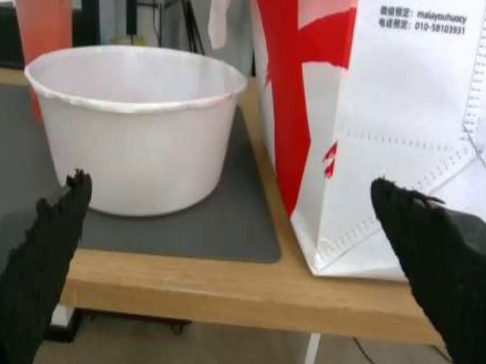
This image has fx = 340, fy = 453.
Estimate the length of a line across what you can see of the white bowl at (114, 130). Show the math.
Physical size ≈ 17.8 cm
Opposite edges: (46, 130), (230, 130)
Size in the image = 230 − 46 = 184 px
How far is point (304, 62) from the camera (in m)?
0.27
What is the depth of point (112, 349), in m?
1.21
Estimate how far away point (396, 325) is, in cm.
27.8
